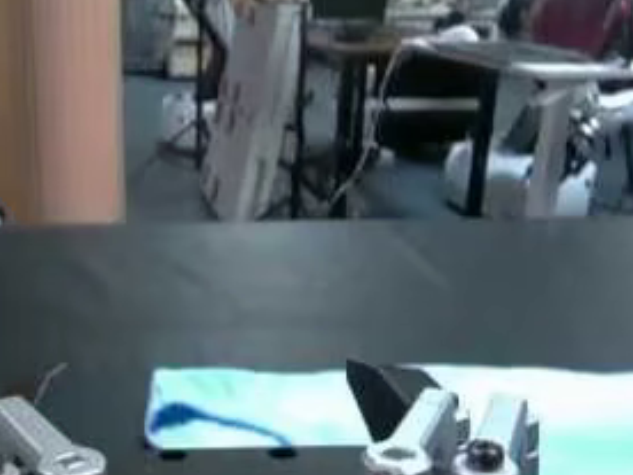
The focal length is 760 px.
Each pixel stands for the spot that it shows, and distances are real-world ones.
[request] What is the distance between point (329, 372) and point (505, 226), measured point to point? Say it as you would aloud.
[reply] thirty-three centimetres
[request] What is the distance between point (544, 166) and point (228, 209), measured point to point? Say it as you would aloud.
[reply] one hundred thirty-three centimetres
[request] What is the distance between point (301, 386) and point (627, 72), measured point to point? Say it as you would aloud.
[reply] one hundred fifty-nine centimetres
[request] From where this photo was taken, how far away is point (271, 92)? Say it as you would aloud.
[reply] two hundred sixty-five centimetres
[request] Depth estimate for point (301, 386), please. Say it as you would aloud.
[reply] forty-five centimetres
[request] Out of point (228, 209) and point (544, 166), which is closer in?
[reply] point (544, 166)
